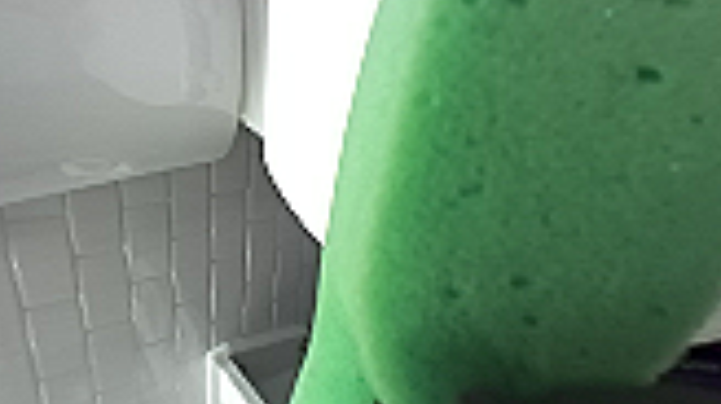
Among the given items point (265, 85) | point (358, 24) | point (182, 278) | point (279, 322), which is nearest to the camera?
point (358, 24)

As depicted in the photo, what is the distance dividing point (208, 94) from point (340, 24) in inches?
10.52

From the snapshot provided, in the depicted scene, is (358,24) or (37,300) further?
(37,300)

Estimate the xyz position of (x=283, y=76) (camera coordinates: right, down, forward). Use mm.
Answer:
(-82, -134, 409)

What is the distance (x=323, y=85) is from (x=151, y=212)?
51.4 centimetres

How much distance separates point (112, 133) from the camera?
1.543 ft

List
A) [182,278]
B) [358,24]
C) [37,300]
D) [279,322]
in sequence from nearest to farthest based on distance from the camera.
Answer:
[358,24] → [37,300] → [182,278] → [279,322]

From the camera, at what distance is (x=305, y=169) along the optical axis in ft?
1.31

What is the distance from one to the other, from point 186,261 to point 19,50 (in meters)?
0.49

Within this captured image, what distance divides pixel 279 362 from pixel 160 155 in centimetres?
71.3

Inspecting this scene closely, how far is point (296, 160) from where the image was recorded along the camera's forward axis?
1.352ft

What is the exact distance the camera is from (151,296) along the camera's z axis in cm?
76.4

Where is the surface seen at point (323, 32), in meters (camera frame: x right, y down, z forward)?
(-0.033, -0.151, 0.344)

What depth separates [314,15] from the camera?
0.35m

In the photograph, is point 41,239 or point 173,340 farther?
point 173,340

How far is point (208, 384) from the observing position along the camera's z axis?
922mm

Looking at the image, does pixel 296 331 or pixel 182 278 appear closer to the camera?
pixel 182 278

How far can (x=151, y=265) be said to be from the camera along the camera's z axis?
74.2 cm

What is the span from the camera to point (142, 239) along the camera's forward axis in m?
0.71

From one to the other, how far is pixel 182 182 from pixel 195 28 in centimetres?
33.4

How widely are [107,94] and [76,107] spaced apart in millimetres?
36

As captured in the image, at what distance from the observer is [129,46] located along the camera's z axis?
44.1 cm

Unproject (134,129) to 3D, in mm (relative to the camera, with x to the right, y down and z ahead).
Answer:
(-287, -92, 481)
